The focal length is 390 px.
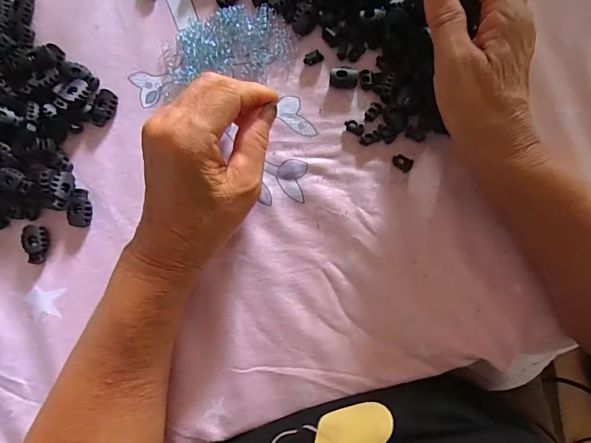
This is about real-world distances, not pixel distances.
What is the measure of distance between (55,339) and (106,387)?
89 millimetres

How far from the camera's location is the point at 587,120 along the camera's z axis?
0.289 meters

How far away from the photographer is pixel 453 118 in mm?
240

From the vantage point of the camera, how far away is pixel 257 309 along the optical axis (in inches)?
11.80

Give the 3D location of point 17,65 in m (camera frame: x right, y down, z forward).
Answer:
(-0.207, -0.117, 0.315)

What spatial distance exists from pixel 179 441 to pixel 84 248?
16.0 centimetres

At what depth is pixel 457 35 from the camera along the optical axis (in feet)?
0.746

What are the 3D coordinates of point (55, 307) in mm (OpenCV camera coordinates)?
(-178, 64, 310)

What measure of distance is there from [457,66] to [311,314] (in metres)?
0.195

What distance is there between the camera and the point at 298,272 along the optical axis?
0.300 meters

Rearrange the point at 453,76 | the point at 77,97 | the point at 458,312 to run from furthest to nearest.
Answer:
the point at 77,97 > the point at 458,312 > the point at 453,76

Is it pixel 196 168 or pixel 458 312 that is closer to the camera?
pixel 196 168

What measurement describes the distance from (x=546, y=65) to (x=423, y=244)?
0.174 metres

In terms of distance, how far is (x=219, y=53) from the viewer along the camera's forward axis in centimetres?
31.7

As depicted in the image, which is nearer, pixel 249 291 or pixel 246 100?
pixel 246 100

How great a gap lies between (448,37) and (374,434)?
0.248 metres

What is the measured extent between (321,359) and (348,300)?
1.87 inches

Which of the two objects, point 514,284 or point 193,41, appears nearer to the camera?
point 514,284

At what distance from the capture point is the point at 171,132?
226 mm

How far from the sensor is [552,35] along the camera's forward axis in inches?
11.76

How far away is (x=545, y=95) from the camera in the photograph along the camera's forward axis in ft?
0.965

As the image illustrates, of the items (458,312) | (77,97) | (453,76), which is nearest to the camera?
(453,76)

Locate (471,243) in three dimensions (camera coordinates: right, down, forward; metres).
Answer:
(0.134, 0.016, 0.288)
